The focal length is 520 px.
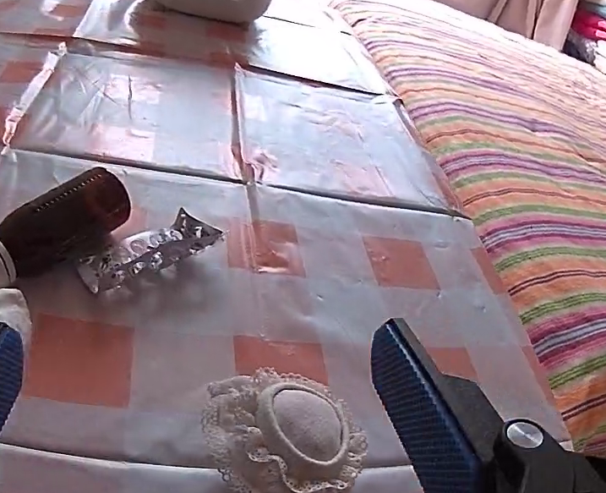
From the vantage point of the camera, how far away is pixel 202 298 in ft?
1.04

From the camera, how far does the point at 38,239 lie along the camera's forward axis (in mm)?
266

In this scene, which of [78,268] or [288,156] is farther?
[288,156]

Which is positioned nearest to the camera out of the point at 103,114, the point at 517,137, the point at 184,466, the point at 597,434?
the point at 184,466

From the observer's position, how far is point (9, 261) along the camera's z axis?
0.823 ft

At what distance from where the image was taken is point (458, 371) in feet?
1.11

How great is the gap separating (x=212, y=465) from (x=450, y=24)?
123.6cm

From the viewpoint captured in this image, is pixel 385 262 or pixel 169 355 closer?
pixel 169 355

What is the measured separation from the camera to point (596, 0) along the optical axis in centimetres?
230.1

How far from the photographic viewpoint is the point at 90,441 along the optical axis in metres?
0.22

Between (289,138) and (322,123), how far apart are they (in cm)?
6.2

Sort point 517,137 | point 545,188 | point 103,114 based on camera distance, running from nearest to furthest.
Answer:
point 103,114 < point 545,188 < point 517,137

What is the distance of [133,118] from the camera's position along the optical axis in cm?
45.1

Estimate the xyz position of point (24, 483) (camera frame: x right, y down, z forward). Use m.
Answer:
(-0.119, 0.112, 0.194)

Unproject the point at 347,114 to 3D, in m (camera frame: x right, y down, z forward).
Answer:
(0.055, -0.151, 0.591)

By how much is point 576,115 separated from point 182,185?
90.1 cm

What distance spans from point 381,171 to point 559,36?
2585 mm

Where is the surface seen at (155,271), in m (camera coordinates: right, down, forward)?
(-0.093, 0.017, 0.320)

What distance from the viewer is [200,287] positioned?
1.066 feet

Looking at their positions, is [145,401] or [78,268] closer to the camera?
[145,401]

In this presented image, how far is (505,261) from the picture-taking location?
49.5 cm

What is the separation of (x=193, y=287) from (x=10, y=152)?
0.631 feet

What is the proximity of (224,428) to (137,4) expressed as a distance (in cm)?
68.4
